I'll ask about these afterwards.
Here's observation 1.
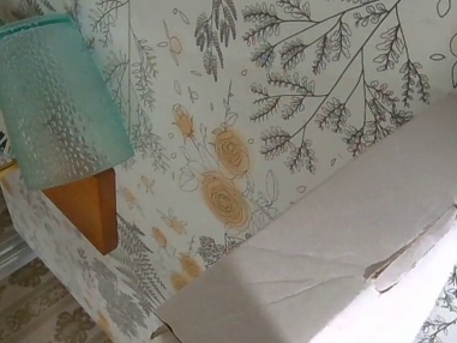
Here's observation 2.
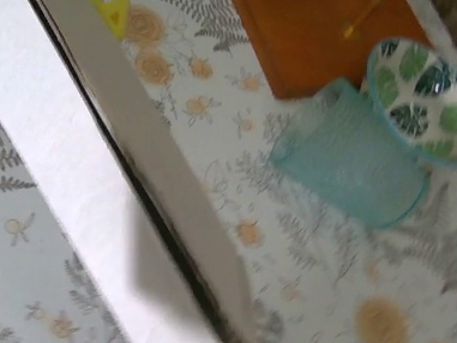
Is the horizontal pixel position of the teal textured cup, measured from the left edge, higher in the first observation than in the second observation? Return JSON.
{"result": "no"}
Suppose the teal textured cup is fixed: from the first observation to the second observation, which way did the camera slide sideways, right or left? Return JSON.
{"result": "left"}
